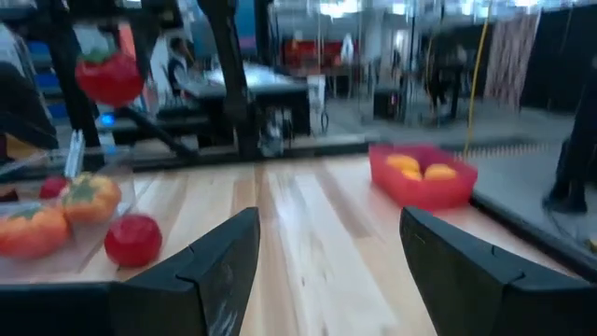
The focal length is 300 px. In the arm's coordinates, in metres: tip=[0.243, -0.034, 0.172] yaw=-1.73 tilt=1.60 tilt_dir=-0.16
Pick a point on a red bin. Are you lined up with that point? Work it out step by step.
Red bin: at (432, 195)
Going straight down, the gripper lands: below the image
Gap right in the image ≈ 0.190 m
Gap up in the image ≈ 0.344 m
Image right, in the arm's axes = (cos(yaw), sin(yaw)) = (cos(-1.73), sin(-1.73)) = (-0.159, -0.987)
Image up, in the arm's axes = (-sin(yaw), cos(yaw)) = (0.987, -0.159)
Move = gap right * image right + gap up * image up = 0.190 * (-0.159, -0.987) + 0.344 * (0.987, -0.159) = (0.309, -0.242) m
New position = tip + move = (0.243, -0.034) + (0.309, -0.242) = (0.552, -0.276) m
Length of the move = sqrt(0.309^2 + (-0.242)^2) = 0.392 m
Lined up (within 0.02 m)? 0.392 >= 0.02, so no
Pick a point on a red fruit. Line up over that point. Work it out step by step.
Red fruit: at (133, 237)
Going straight down, the gripper lands: below the image
Gap right in the image ≈ -0.222 m
Gap up in the image ≈ 0.227 m
Image right, in the arm's axes = (cos(yaw), sin(yaw)) = (cos(-1.73), sin(-1.73)) = (-0.159, -0.987)
Image up, in the arm's axes = (-sin(yaw), cos(yaw)) = (0.987, -0.159)
Move = gap right * image right + gap up * image up = -0.222 * (-0.159, -0.987) + 0.227 * (0.987, -0.159) = (0.259, 0.183) m
New position = tip + move = (0.243, -0.034) + (0.259, 0.183) = (0.502, 0.149) m
Length of the move = sqrt(0.259^2 + 0.183^2) = 0.317 m
Already lined up (within 0.02 m)? 0.317 >= 0.02, so no
